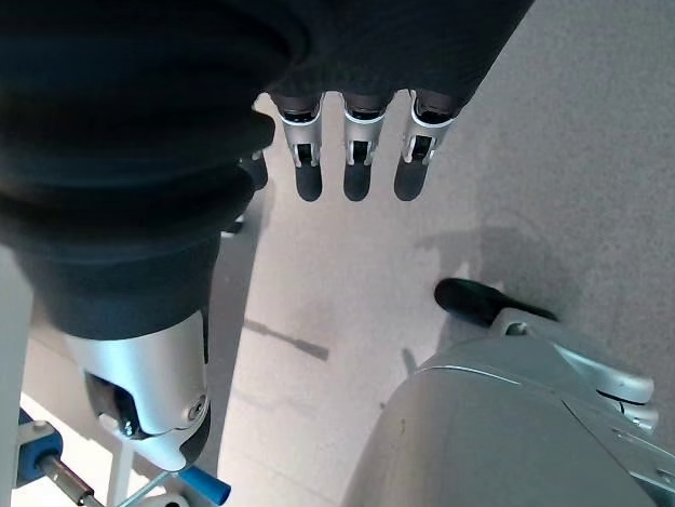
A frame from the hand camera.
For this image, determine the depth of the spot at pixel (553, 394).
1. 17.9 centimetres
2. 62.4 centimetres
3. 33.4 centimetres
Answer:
1. 17.9 centimetres
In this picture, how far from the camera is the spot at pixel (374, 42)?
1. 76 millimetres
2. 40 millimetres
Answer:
1. 76 millimetres
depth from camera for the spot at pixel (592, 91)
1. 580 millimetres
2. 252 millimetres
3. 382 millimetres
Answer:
1. 580 millimetres
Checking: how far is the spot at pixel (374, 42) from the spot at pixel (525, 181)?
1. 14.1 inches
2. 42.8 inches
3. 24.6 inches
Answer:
3. 24.6 inches
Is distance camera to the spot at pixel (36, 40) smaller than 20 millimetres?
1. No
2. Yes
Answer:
1. No
